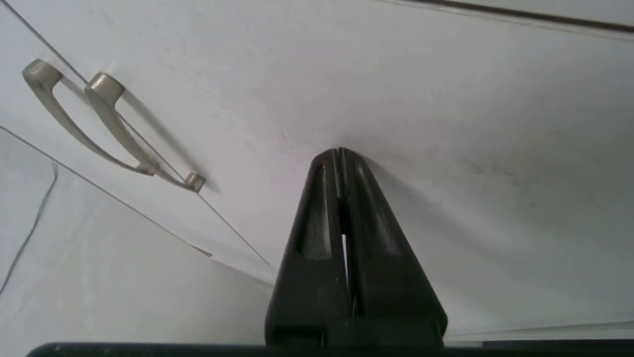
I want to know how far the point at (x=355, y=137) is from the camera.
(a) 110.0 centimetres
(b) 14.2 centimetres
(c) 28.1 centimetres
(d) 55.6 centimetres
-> b
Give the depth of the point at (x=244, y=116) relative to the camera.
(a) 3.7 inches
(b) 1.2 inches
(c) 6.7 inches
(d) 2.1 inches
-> c
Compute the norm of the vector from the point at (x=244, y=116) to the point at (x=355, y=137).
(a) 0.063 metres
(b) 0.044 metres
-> a
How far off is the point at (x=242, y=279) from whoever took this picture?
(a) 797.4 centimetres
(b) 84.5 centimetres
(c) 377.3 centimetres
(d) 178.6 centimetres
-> b
